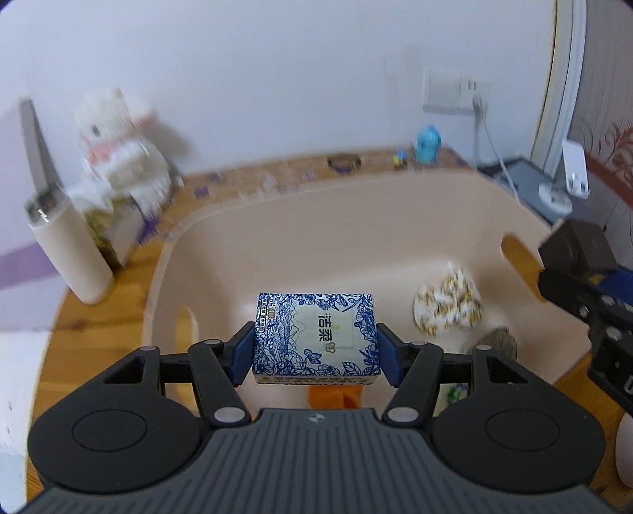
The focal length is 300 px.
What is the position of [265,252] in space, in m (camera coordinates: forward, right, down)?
(0.266, -0.048, -0.005)

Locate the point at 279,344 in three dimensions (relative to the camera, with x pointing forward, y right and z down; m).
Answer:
(0.135, -0.018, 0.041)

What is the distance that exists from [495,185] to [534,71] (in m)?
0.587

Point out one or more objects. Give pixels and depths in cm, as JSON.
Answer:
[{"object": "beige plastic bin", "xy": [222, 237], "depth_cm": 24.1}, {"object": "beige flask", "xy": [69, 253], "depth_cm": 25.8}, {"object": "blue-and-white tissue pack", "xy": [317, 336], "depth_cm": 13.7}, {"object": "white plush toy", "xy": [119, 158], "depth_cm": 35.2}]

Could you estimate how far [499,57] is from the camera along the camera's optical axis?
45.0cm

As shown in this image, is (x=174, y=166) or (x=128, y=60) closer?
(x=128, y=60)

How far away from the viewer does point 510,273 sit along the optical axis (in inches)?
9.65

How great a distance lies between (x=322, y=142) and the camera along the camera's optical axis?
1.806 feet

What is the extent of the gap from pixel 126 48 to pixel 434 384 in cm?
59.3

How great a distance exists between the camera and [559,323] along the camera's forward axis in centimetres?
18.1

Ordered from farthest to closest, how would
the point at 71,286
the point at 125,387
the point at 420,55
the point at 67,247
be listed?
the point at 420,55 > the point at 71,286 > the point at 67,247 > the point at 125,387

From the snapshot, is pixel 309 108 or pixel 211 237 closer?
pixel 211 237

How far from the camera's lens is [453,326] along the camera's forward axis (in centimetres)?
26.2

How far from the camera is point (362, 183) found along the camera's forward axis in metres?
0.246

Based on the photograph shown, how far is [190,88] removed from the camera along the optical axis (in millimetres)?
420

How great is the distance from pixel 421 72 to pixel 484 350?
1.879 feet

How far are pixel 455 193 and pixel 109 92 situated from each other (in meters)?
0.509

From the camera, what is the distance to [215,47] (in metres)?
0.380
